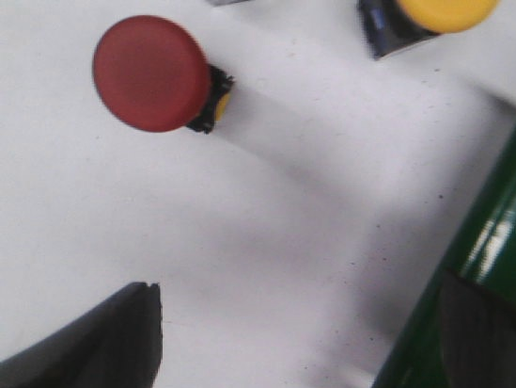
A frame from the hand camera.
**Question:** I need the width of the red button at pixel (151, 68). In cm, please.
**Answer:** 3.7

